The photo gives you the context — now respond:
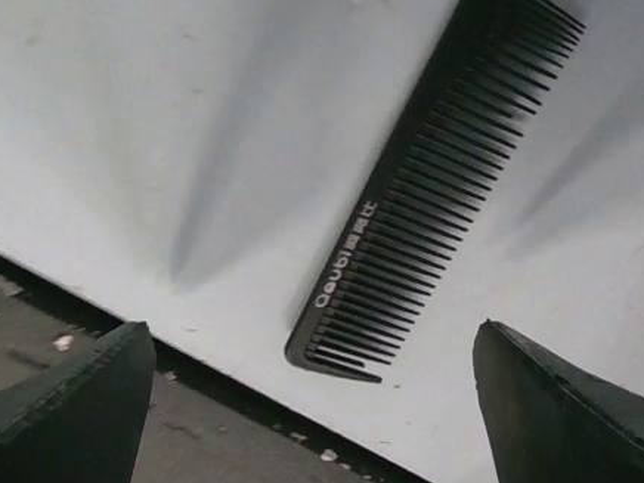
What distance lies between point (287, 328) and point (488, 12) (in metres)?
0.090

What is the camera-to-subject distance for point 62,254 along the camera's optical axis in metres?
0.151

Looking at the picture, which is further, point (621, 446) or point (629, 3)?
point (629, 3)

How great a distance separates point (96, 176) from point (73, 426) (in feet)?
0.208

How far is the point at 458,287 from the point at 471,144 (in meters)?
0.039

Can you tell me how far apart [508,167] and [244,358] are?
84mm

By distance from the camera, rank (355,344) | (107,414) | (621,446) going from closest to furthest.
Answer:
(621,446), (107,414), (355,344)

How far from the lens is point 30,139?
0.137 meters

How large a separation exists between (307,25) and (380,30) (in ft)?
0.050

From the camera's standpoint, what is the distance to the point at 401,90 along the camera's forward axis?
14.0cm

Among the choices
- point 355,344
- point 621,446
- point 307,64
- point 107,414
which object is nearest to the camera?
point 621,446

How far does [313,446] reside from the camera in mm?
188

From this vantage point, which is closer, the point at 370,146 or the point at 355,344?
the point at 370,146

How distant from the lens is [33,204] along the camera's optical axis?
0.474 ft

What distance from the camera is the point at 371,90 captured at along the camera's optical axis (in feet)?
0.457

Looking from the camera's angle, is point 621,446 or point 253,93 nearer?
point 621,446

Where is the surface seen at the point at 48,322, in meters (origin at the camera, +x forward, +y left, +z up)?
(0.158, 0.069, -0.021)

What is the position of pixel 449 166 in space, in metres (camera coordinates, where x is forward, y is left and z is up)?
(0.149, -0.030, 0.017)

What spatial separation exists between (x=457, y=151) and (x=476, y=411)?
0.084m

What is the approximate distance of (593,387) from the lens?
0.101m

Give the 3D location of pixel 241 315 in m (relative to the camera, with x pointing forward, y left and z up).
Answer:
(0.164, 0.021, -0.019)

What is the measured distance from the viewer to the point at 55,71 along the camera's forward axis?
0.131m

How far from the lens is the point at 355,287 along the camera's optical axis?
163 millimetres
